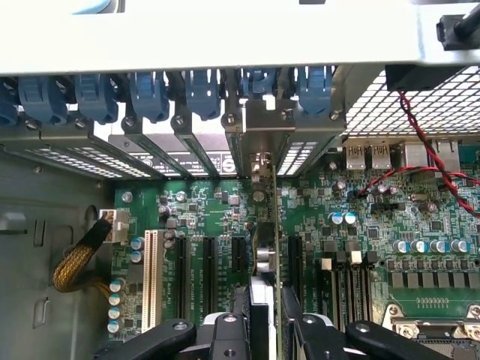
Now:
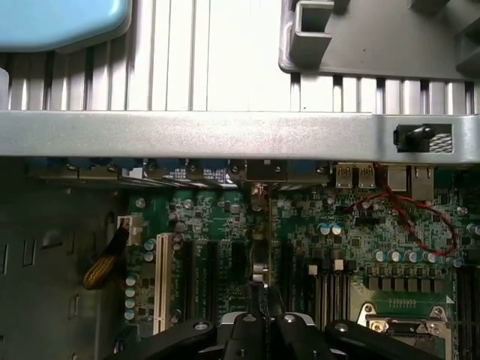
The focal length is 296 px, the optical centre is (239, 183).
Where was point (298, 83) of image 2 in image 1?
hidden
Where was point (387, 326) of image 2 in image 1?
[417, 331]
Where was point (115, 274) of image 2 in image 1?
[94, 276]
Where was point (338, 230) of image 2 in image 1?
[352, 219]
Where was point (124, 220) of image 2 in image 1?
[107, 213]
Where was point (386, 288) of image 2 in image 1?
[413, 285]
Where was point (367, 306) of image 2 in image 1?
[391, 307]
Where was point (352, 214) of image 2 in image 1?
[367, 201]
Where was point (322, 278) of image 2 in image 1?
[338, 275]
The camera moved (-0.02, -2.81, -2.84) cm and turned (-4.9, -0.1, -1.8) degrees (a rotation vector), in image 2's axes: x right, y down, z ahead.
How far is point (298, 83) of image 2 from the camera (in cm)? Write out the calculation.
In image 1: hidden, so can't triangulate
Depth by eye ~ 27.6 cm
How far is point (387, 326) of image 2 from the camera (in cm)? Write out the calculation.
In image 1: (417, 331)
Lens distortion: small
Corrected for the turn = (417, 331) rotated by (4.9, 0.1, 1.8) degrees = (407, 306)
Disparity in x = 407 - 387 = 20 px
Pixels from centre = 407 - 239 = 168 px
Depth = (focal length * move right - pixels from centre * move ahead) / disparity = (296 * (-0.02) - 168 * (-2.84)) / 20 = (-5.92 - (-477.12)) / 20 = 471.2 / 20 = 23.6 cm
